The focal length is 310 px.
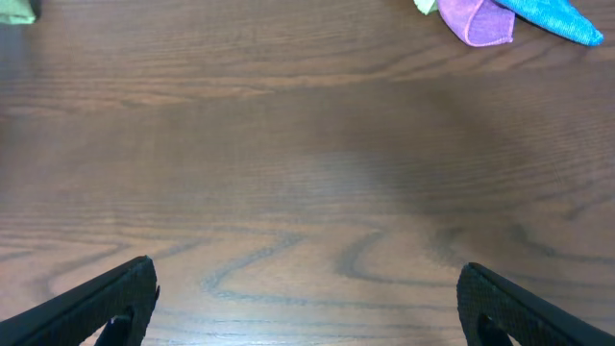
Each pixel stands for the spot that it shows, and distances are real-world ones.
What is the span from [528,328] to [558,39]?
43.8cm

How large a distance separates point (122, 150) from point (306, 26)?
11.28 inches

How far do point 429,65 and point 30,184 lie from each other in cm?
51.3

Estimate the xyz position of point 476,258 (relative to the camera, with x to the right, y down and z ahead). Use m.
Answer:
(0.165, 0.083, 0.297)

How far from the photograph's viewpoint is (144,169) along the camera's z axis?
373 mm

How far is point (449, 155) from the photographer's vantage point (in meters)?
0.335

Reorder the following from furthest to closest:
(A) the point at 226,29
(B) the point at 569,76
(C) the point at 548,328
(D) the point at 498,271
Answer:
(A) the point at 226,29, (B) the point at 569,76, (D) the point at 498,271, (C) the point at 548,328

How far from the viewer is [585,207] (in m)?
0.301

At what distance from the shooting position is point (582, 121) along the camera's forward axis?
0.331m

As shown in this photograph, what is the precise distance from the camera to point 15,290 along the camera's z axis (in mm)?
341

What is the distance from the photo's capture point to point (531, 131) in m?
0.333

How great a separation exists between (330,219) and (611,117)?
31.8 cm

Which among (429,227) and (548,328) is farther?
(429,227)

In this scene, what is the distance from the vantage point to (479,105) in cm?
35.1

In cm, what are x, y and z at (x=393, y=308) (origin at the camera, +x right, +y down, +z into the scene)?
(8.3, 12.8, 29.2)

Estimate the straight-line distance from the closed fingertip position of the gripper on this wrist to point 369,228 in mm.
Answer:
235

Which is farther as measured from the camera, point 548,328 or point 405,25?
point 405,25

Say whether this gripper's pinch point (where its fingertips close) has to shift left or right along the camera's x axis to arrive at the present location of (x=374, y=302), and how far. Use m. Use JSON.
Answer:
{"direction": "right", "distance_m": 0.066}

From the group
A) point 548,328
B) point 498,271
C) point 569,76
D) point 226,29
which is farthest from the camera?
point 226,29

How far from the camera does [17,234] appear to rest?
0.363 meters

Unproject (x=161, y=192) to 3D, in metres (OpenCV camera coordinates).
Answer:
(-0.165, 0.024, 0.360)

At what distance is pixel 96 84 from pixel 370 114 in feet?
1.230

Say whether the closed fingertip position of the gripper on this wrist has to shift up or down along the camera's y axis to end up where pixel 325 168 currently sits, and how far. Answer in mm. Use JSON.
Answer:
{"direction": "up", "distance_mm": 38}

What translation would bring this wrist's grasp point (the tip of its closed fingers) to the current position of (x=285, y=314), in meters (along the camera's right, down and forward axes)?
(-0.018, 0.103, 0.206)

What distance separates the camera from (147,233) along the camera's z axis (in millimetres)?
345

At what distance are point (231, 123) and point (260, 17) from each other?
16.8 centimetres

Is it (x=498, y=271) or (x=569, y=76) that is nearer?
(x=498, y=271)
